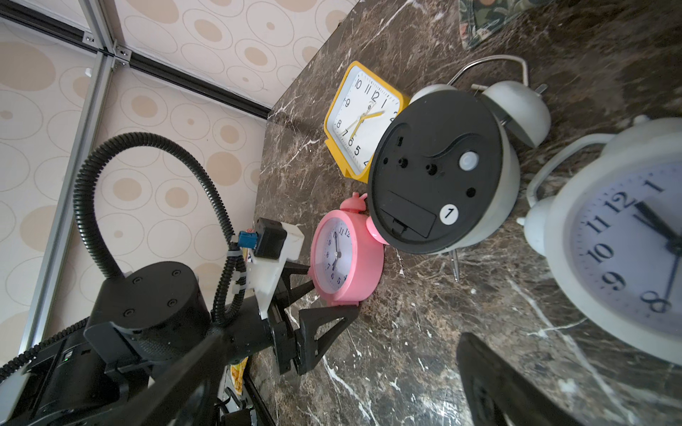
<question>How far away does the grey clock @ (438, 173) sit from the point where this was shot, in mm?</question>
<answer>Maybe 174 mm.</answer>
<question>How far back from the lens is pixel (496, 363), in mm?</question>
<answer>Estimated at 75 mm.</answer>
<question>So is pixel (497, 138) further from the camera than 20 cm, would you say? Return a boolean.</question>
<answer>False</answer>
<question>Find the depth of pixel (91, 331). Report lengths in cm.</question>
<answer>It's roughly 16.4 cm from the lens.</answer>
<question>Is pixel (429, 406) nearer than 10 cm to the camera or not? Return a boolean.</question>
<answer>False</answer>
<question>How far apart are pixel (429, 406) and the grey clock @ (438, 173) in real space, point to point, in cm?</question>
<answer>~18.6 cm</answer>
